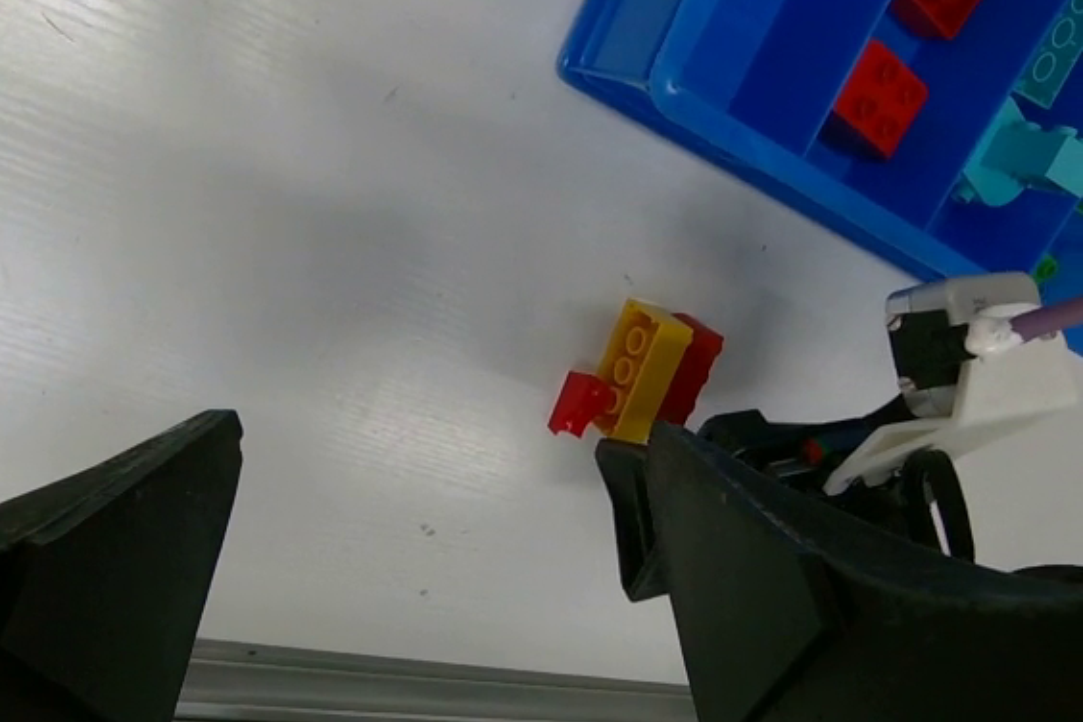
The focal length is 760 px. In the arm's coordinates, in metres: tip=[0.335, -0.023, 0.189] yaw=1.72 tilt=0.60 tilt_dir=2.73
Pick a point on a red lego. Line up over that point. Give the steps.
Red lego: pixel (880, 102)
Spot straight below the gripper: (303, 235)
Gap right in the image ≈ 0.237 m
Gap up in the image ≈ 0.051 m
Image right, in the arm's axes = (cos(yaw), sin(yaw)) = (cos(1.72), sin(1.72)) = (-0.149, 0.989)
Image up, in the arm's axes = (-sin(yaw), cos(yaw)) = (-0.989, -0.149)
Move = gap right × image right + gap up × image up = 0.237 × (-0.149, 0.989) + 0.051 × (-0.989, -0.149) = (-0.086, 0.227) m
Goal = tip + move = (0.335, -0.023) + (-0.086, 0.227) = (0.249, 0.204) m
Length of the move = √((-0.086)² + 0.227²) = 0.243 m
Lined up before moving (within 0.02 m)? 0.243 ≥ 0.02, so no
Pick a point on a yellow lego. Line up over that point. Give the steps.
Yellow lego: pixel (649, 342)
Spot straight below the gripper: (303, 235)
Gap right in the image ≈ 0.150 m
Gap up in the image ≈ -0.056 m
Image right, in the arm's axes = (cos(yaw), sin(yaw)) = (cos(1.72), sin(1.72)) = (-0.149, 0.989)
Image up, in the arm's axes = (-sin(yaw), cos(yaw)) = (-0.989, -0.149)
Move = gap right × image right + gap up × image up = 0.150 × (-0.149, 0.989) + (-0.056) × (-0.989, -0.149) = (0.033, 0.157) m
Goal = tip + move = (0.335, -0.023) + (0.033, 0.157) = (0.368, 0.134) m
Length of the move = √(0.033² + 0.157²) = 0.160 m
Lined up before moving (within 0.02 m)? 0.160 ≥ 0.02, so no
